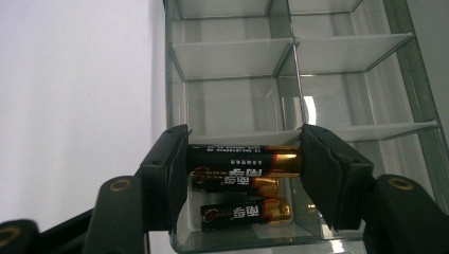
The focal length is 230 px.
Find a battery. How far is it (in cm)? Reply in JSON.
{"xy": [236, 161], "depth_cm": 8.5}
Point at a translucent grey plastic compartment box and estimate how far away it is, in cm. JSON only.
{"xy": [280, 64], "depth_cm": 13.9}
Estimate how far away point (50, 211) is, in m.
0.138
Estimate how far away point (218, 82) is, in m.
0.156
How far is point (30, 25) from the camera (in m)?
0.166
